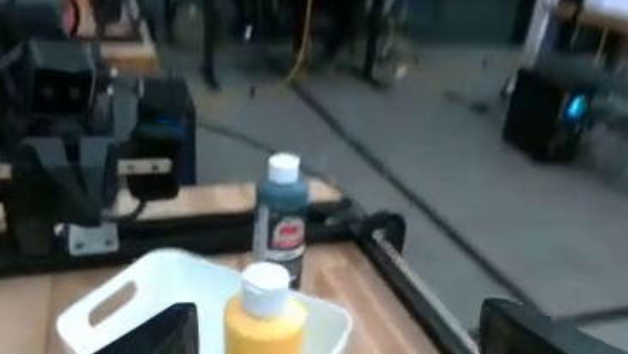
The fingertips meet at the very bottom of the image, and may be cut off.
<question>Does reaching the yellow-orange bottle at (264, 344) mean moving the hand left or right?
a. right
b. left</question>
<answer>b. left</answer>
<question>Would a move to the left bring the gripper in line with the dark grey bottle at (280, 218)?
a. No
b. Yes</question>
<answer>b. Yes</answer>
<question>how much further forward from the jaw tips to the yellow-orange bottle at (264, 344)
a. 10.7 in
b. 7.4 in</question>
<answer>b. 7.4 in</answer>
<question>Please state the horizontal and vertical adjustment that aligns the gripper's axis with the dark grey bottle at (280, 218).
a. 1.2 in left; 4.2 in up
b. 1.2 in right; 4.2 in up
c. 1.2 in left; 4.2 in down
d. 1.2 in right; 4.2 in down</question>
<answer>c. 1.2 in left; 4.2 in down</answer>
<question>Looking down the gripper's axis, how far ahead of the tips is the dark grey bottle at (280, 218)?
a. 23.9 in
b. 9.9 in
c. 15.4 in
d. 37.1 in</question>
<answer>c. 15.4 in</answer>
